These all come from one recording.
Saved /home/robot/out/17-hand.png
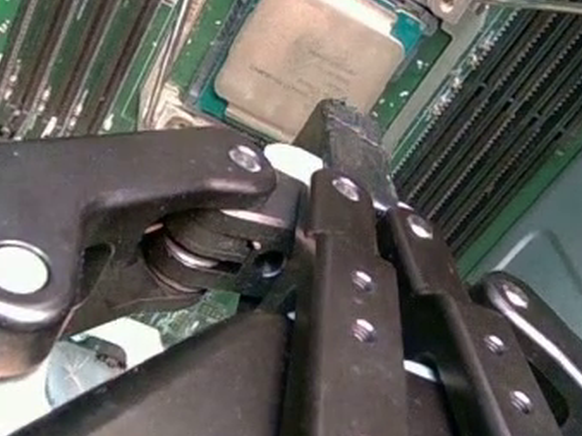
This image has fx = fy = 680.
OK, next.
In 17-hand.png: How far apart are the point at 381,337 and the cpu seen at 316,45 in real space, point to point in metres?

0.115m.

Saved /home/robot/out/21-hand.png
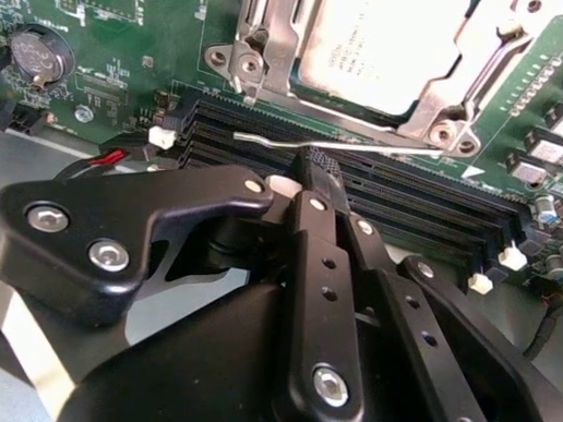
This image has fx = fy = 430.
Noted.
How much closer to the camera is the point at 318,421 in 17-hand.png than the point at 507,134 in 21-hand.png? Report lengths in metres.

0.082m.

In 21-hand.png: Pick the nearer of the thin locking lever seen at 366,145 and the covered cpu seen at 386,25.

The covered cpu.

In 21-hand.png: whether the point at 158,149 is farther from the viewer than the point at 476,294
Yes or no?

No.

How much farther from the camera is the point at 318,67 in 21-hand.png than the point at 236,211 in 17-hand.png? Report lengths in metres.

0.027m.

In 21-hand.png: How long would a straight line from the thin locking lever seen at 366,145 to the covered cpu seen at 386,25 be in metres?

0.048m.

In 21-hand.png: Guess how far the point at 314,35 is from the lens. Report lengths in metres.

0.129m.

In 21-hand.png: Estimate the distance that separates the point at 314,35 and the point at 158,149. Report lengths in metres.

0.073m.

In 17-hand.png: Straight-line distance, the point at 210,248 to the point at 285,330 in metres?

0.028m.

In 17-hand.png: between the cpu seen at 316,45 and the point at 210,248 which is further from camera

The cpu seen at 316,45.

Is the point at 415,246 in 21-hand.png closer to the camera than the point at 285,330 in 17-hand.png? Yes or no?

No.

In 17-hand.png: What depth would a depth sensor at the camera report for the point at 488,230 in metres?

0.229m.

